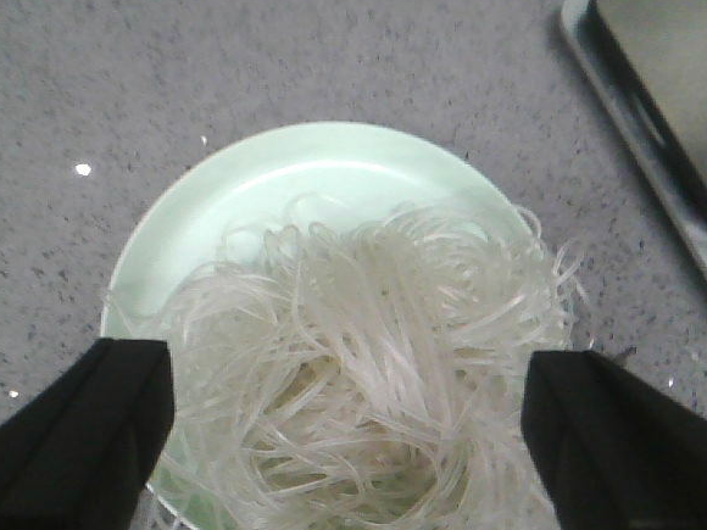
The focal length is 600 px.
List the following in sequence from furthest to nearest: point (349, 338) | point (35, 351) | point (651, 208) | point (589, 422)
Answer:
point (651, 208) > point (35, 351) > point (349, 338) > point (589, 422)

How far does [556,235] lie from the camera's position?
27.8 centimetres

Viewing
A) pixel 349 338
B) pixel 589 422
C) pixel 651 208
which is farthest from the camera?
pixel 651 208

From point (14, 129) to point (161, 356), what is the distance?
0.781ft

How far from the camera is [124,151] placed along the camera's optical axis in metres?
0.282

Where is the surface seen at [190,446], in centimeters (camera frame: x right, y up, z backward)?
(-5.8, -6.4, -21.5)

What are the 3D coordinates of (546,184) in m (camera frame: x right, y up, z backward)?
(0.093, 0.039, -0.286)

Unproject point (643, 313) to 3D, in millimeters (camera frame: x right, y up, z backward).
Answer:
(129, -22, -267)

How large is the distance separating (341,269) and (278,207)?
0.082m

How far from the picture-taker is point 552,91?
304 mm

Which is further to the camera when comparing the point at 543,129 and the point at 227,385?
the point at 543,129

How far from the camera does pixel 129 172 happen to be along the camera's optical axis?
27.8 centimetres

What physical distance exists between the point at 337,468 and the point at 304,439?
0.046 ft

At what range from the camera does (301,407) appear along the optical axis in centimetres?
18.7

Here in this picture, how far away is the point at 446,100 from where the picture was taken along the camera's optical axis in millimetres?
299

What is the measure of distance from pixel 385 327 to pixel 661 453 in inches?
4.56

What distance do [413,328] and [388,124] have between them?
13.3cm

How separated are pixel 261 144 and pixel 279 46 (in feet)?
0.239

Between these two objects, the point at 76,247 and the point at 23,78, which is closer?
the point at 76,247

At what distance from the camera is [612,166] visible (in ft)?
0.954

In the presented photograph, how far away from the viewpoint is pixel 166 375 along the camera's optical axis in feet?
0.335

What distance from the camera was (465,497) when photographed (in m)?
0.192
